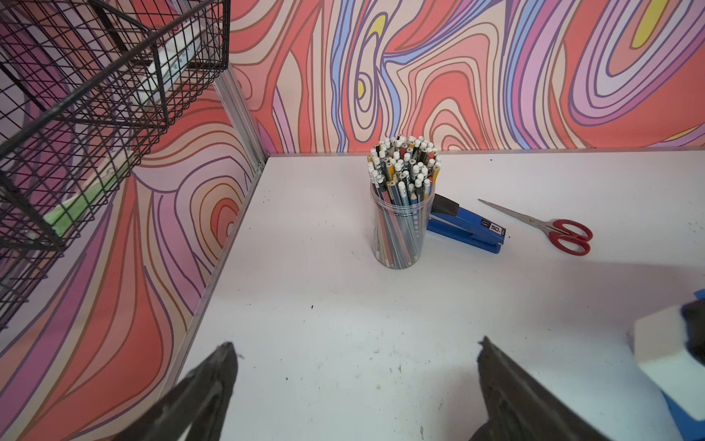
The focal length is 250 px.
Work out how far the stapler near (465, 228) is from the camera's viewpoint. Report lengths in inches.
About 16 inches.

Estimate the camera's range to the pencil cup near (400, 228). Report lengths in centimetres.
33 centimetres.

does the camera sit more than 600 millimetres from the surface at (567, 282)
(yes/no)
No

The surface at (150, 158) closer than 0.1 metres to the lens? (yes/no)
No

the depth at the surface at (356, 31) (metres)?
I'd estimate 0.44 metres.

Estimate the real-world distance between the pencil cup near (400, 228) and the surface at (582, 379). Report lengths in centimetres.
Around 28 centimetres, point to point.

